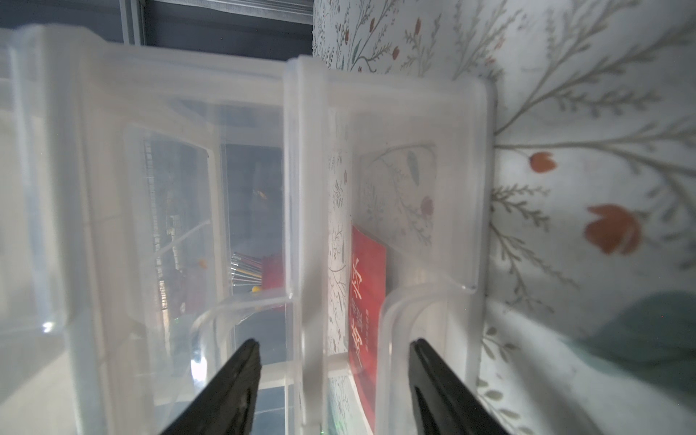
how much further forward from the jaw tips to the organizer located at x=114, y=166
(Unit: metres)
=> 0.016
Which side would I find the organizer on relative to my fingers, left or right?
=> left
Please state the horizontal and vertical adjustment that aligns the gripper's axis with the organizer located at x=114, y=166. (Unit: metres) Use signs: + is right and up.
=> -0.075, 0.065
